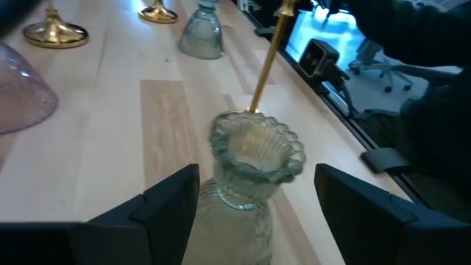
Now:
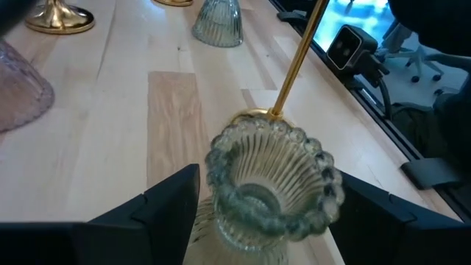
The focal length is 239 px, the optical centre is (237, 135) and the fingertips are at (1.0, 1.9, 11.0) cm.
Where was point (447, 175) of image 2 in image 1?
[398, 161]
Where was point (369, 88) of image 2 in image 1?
[334, 92]
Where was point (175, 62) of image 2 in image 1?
[164, 71]
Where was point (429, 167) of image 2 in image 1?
[383, 155]
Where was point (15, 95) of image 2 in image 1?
[27, 99]
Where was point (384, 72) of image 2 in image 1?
[346, 78]
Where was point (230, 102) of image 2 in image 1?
[214, 105]
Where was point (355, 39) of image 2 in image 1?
[320, 50]
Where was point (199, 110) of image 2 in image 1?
[187, 112]
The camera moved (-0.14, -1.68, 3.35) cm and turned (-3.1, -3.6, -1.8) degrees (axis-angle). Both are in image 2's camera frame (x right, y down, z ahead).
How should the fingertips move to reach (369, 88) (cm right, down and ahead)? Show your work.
Same point in image 1: (334, 92)
Lens distortion: small
Corrected for the turn = (334, 92) rotated by (3.1, 3.6, 1.8) degrees = (355, 81)
Parallax in x = 355 - 369 = -14 px
Pixels from centre = 355 - 237 = 118 px
Depth = (focal length * move right - pixels from centre * move ahead) / parallax = (239 * (-0.14) - 118 * 3.35) / (-14) = (-33.46 - 395.3) / (-14) = -428.76 / (-14) = 30.6 cm
Right of the camera ≈ 17.1 cm
Down from the camera ≈ -6.0 cm
Offset = (right, down, depth) - fingertips = (17.1, -6.0, 30.6) - (1.0, 1.9, 11.0) = (16.1, -7.9, 19.6) cm
Is that point where the fingertips would close? no
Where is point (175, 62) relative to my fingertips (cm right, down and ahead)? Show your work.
Same point in image 1: (164, 71)
Lens distortion: small
Corrected for the turn = (164, 71) rotated by (3.1, 3.6, 1.8) degrees = (181, 56)
Parallax in x = 181 - 175 = 6 px, too small to triangulate
Depth ≈ 27.0 cm
Right of the camera = (x - centre x) * depth / focal length = (175 - 237) * 27.0 / 239 = -7.0 cm
Down from the camera = (y - centre y) * depth / focal length = (62 - 135) * 27.0 / 239 = -8.2 cm
Offset = (right, down, depth) - fingertips = (-7.0, -8.2, 27.0) - (1.0, 1.9, 11.0) = (-8.0, -10.1, 16.0) cm
Is that point where the fingertips would close? no
